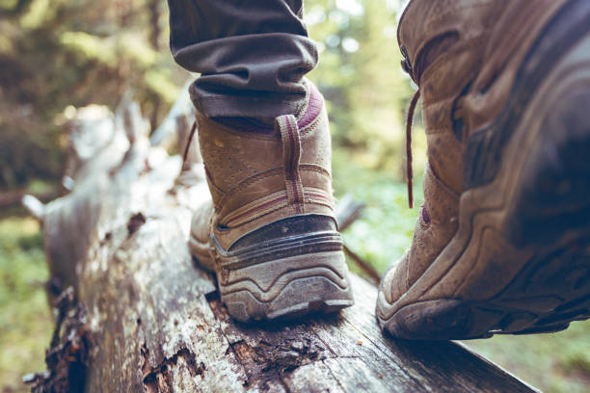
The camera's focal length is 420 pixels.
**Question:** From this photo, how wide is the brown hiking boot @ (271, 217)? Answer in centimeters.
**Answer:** Approx. 9.5 centimeters

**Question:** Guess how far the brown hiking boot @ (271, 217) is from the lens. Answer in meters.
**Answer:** Approx. 0.278 meters

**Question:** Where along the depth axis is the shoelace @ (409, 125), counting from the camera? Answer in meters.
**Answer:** Approx. 0.265 meters

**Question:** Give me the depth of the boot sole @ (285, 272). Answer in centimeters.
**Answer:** Approx. 26.5 centimeters

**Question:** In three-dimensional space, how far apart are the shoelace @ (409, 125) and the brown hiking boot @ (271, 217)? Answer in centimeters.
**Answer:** Approx. 10.7 centimeters

